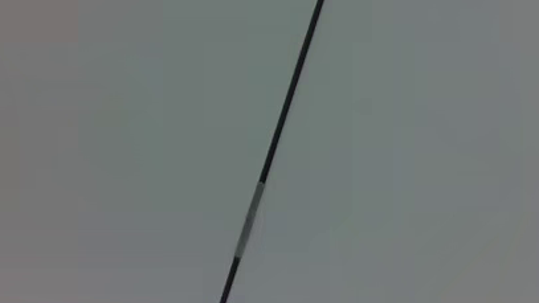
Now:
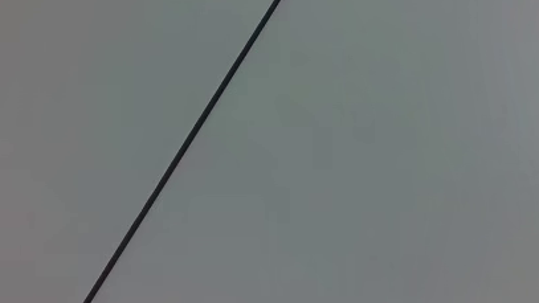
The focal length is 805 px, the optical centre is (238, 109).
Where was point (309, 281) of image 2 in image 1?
[507, 60]
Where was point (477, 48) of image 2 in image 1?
out of view
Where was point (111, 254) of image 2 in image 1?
[286, 84]
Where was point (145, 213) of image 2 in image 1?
[309, 34]
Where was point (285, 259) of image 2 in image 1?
[474, 44]
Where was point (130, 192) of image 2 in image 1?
[288, 16]
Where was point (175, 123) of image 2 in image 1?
out of view
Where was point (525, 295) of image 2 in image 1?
out of view
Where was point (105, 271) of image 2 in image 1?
[284, 103]
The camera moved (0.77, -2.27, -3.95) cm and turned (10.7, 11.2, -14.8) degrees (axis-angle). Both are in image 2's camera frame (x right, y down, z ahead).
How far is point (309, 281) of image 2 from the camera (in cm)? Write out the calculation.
In image 1: (507, 60)
Lens distortion: small
With the camera's turn undone = (507, 60) rotated by (-10.7, -11.2, 14.8) degrees = (329, 257)
Disparity in y = 257 - 281 = -24 px
Pixels from centre = 257 - 109 = 148 px
Depth = (focal length × move down - pixels from centre × move ahead) / disparity = (805 × (-2.27) - 148 × (-3.95)) / (-24) = (-1827.35 - (-584.6)) / (-24) = -1242.75 / (-24) = 51.8 cm
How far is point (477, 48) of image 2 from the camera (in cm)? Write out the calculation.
In image 1: out of view, so can't triangulate
Depth by eye ≈ 56.8 cm
